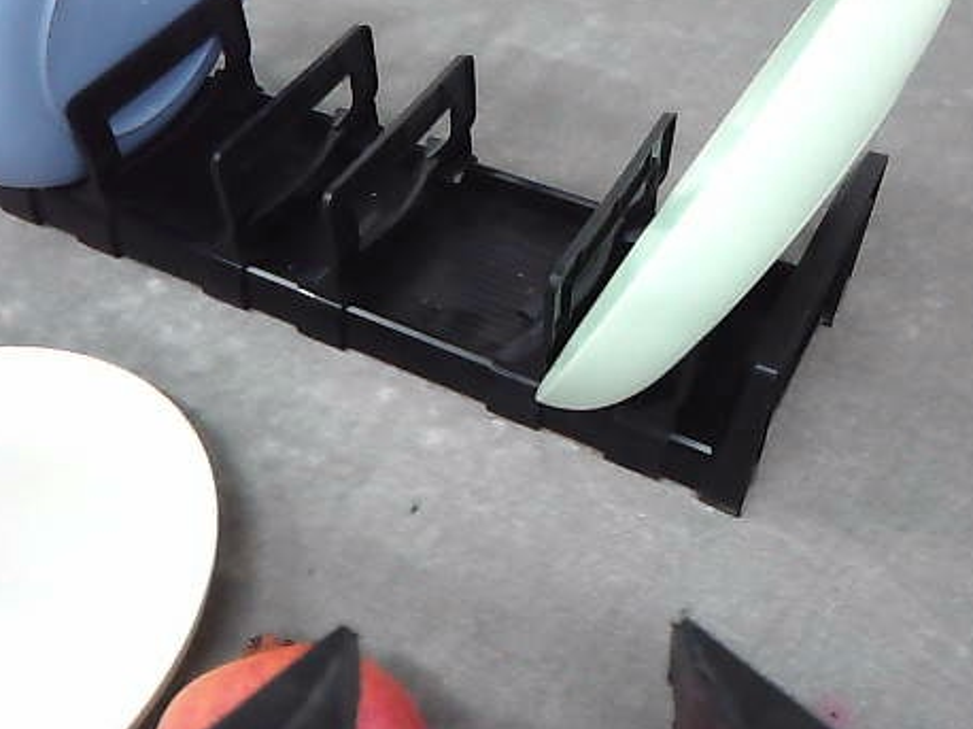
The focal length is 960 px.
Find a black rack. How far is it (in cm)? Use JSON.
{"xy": [432, 260], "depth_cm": 42.6}
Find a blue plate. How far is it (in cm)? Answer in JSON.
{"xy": [11, 9], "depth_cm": 33.2}
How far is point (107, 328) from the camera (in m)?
0.42
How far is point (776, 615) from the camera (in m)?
0.33
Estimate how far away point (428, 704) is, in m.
0.31
